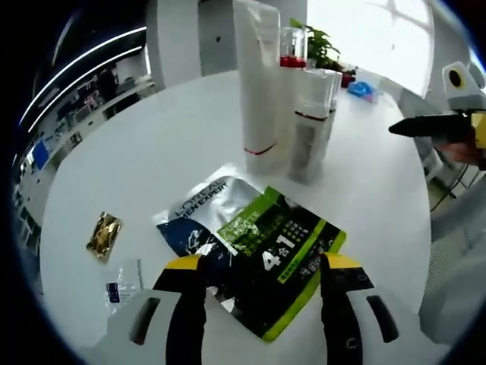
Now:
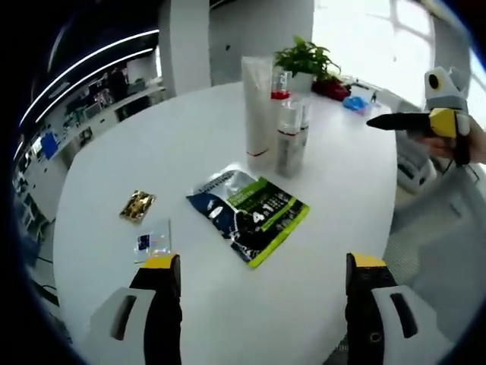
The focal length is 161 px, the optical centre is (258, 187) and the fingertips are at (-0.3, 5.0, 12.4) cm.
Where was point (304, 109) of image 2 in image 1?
[334, 81]
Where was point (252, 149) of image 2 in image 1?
[253, 143]
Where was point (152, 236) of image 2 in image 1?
[120, 285]
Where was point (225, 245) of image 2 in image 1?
[222, 310]
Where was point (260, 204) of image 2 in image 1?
[272, 237]
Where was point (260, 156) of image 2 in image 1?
[264, 153]
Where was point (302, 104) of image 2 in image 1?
[331, 74]
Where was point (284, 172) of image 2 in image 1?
[302, 176]
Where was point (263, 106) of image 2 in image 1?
[269, 74]
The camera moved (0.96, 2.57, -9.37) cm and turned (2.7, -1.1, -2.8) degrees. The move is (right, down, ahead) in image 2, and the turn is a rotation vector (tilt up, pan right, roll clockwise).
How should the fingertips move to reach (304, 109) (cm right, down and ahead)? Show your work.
In image 1: (334, 81)
Lens distortion: too large to triangulate
Depth ≈ 21.6 cm
Right of the camera ≈ 6.9 cm
Down from the camera ≈ -11.8 cm
Offset = (right, down, depth) - fingertips = (6.9, -11.8, 21.6) - (-0.3, 5.0, 12.4) = (7.2, -16.8, 9.2) cm
Between the fingers? no
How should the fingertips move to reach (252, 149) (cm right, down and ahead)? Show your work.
In image 1: (253, 143)
Lens distortion: small
Corrected for the turn = (253, 143) rotated by (-2.7, 1.1, 2.8) degrees = (258, 151)
Shift in x = 258 - 252 = 6 px, too small to triangulate
Depth ≈ 25.5 cm
Right of the camera = (x - centre x) * depth / focal length = (252 - 258) * 25.5 / 161 = -1.0 cm
Down from the camera = (y - centre y) * depth / focal length = (149 - 187) * 25.5 / 161 = -6.0 cm
Offset = (right, down, depth) - fingertips = (-1.0, -6.0, 25.5) - (-0.3, 5.0, 12.4) = (-0.7, -11.0, 13.1) cm
Between the fingers? no
